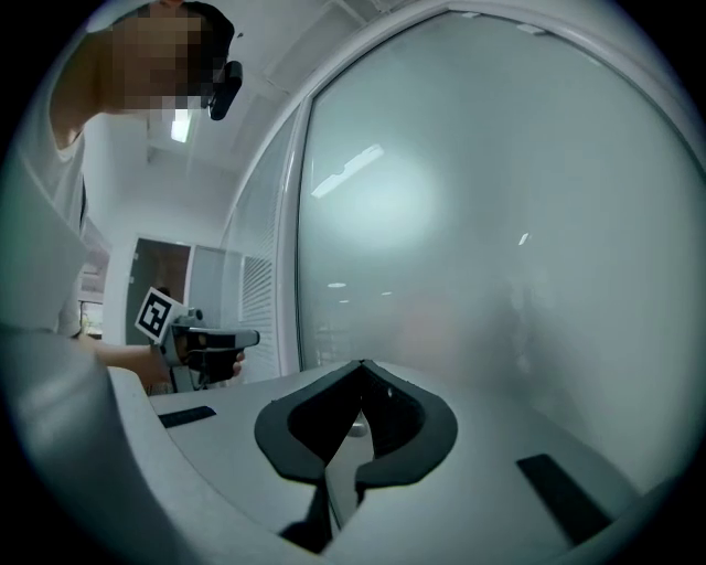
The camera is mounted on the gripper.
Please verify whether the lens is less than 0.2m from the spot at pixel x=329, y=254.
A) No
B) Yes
A) No
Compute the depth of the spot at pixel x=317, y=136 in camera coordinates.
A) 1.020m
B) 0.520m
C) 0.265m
B) 0.520m
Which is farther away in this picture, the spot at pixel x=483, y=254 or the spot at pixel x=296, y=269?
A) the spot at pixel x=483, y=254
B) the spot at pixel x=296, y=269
B) the spot at pixel x=296, y=269
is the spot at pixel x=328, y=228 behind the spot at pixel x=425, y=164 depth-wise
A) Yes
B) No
A) Yes
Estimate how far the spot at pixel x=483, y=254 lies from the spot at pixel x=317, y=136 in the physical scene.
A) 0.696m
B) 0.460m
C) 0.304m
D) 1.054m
A) 0.696m
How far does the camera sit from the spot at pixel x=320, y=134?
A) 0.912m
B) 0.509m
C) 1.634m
B) 0.509m
